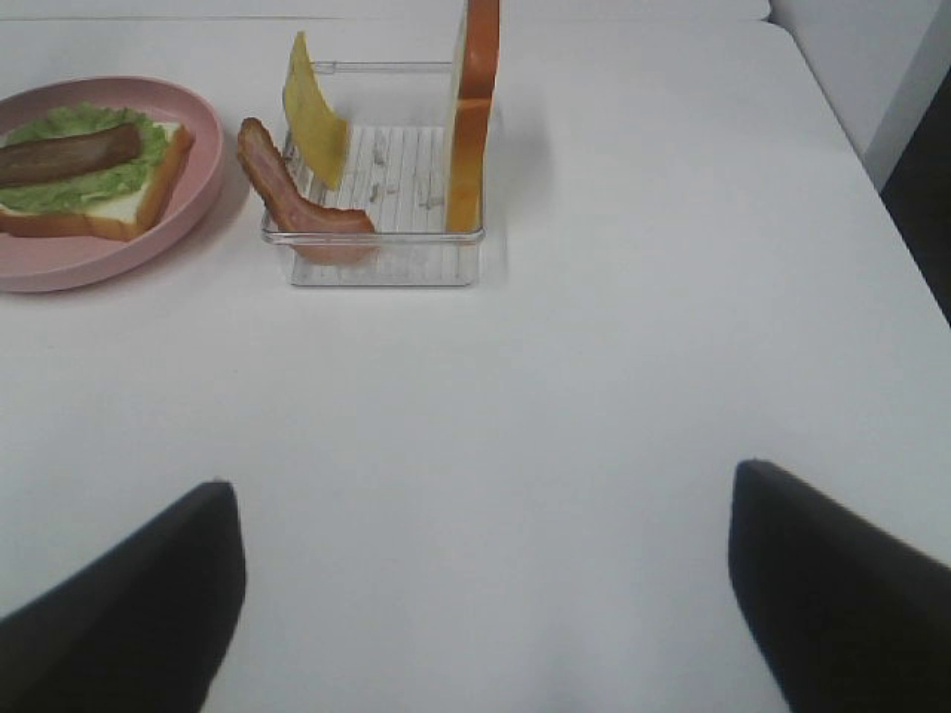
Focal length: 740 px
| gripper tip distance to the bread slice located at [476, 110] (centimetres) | 34.3 |
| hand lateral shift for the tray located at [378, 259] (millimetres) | 54 left |
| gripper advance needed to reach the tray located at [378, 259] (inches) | 13.6 |
